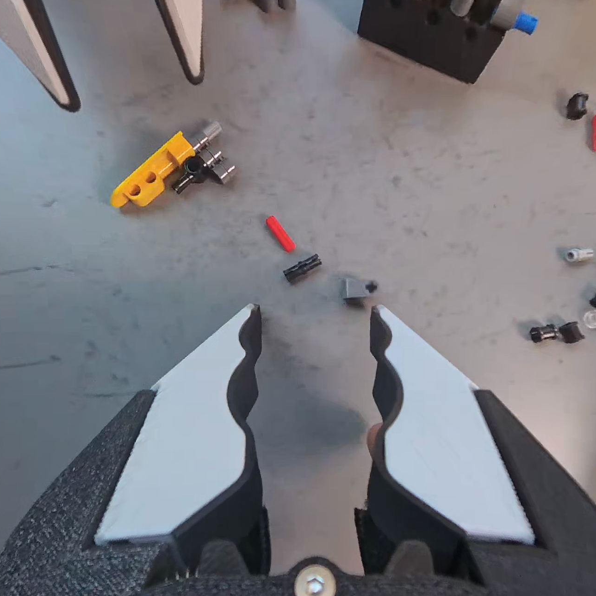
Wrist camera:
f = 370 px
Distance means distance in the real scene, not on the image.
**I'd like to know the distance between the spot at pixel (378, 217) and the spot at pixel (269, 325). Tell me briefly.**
roughly 2.6 inches

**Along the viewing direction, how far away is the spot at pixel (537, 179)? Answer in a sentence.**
It's about 6.7 inches away.

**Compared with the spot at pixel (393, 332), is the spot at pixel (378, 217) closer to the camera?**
no

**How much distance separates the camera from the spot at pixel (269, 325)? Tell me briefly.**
6.2 inches or so.

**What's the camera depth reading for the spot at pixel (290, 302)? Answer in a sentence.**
The camera is 6.2 inches from the spot at pixel (290, 302).

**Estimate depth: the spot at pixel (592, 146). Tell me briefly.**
Roughly 6.8 inches from the viewpoint.

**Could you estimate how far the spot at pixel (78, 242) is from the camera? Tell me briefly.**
Depth: 6.3 inches.

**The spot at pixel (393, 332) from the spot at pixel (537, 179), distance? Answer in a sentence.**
It's about 4.5 inches.

